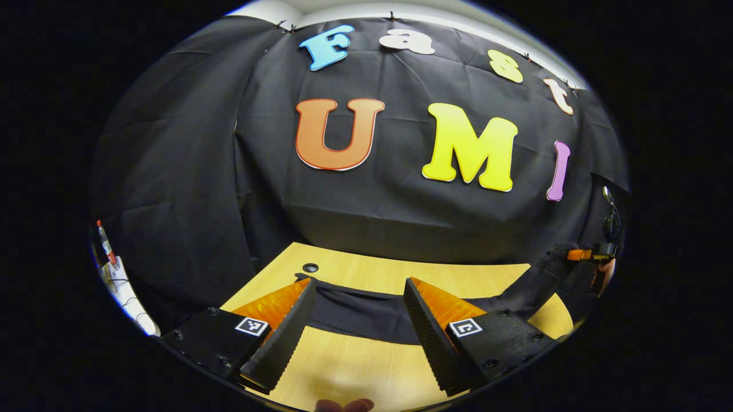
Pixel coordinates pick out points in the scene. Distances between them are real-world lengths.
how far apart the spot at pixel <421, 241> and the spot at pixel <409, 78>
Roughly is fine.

~0.65 meters

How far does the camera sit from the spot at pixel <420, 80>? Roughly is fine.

About 0.44 meters from the camera.

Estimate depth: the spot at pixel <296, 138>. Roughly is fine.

Depth: 0.56 meters.

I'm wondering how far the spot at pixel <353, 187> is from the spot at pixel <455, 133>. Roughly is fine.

About 0.39 meters, straight-line.

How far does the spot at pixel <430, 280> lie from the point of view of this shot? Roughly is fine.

It's 0.53 meters away.

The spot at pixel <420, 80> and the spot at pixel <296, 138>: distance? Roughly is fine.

Around 0.49 meters, point to point.

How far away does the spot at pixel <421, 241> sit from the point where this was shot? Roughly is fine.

Somewhere near 0.61 meters.

